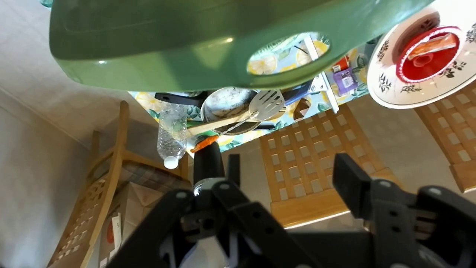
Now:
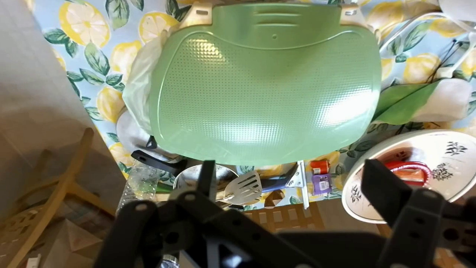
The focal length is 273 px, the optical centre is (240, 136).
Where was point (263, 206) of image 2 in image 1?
[293, 120]
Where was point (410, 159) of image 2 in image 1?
[437, 26]
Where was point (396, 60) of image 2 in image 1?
out of view
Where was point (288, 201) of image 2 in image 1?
[316, 110]
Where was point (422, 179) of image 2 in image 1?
[454, 44]
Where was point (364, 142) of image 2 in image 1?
hidden
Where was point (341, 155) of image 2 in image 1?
[360, 46]
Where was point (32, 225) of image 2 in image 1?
[104, 192]
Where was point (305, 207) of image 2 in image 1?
[335, 111]
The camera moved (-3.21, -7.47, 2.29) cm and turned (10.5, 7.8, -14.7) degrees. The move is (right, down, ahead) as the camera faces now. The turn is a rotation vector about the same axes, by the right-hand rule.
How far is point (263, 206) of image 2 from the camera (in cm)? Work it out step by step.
Same point in image 1: (293, 120)
Lens distortion: small
Without the rotation = (293, 120) rotated by (-10.5, -7.8, 14.7) degrees = (252, 179)
Parallax in y = 179 - 206 = -27 px
Pixels from centre = 179 - 136 = 43 px
Depth = (focal length * move down - pixels from centre * move ahead) / parallax = (273 * (-7.47) - 43 * 2.29) / (-27) = (-2039.31 - 98.47) / (-27) = -2137.78 / (-27) = 79.2 cm
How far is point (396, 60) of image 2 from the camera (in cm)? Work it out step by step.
Same point in image 1: out of view, so can't triangulate
Depth: about 53.4 cm
